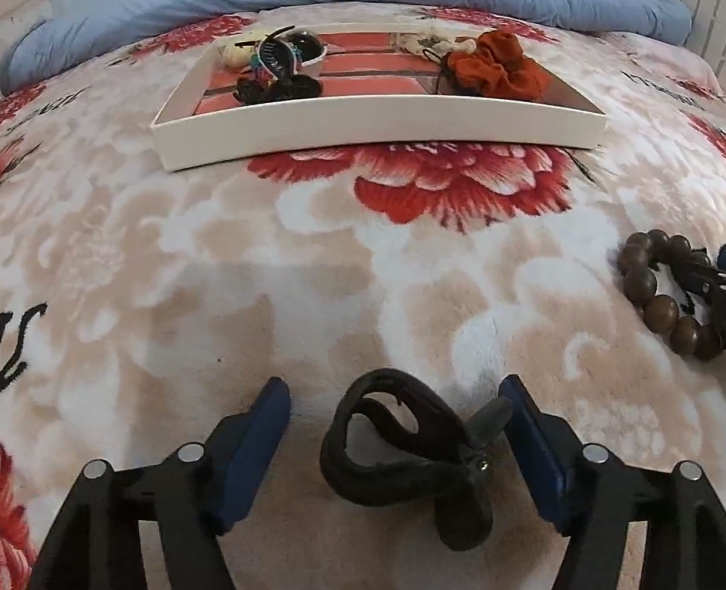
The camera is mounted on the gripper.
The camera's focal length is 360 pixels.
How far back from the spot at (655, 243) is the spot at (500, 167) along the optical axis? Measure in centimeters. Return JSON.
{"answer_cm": 4.9}
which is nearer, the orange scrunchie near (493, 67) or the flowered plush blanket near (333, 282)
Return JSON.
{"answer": "flowered plush blanket"}
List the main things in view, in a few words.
Floral blanket, shallow white box, hair accessories, beaded bracelet, dark clip, gripper jaws
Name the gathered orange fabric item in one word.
Scrunchie
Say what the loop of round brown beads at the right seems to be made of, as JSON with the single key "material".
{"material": "wood"}
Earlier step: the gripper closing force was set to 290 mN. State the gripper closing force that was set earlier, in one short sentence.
The gripper closing force was set to 290 mN.
